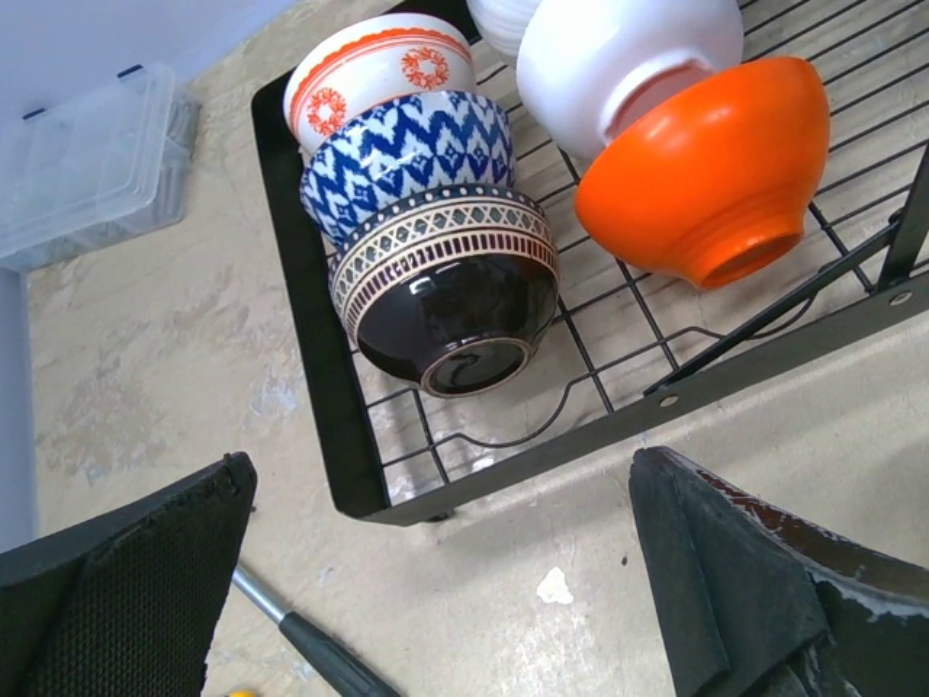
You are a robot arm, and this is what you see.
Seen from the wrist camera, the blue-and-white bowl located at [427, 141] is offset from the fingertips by 18 millimetres left.
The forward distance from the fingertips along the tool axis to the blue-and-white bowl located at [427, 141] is 175 millimetres.
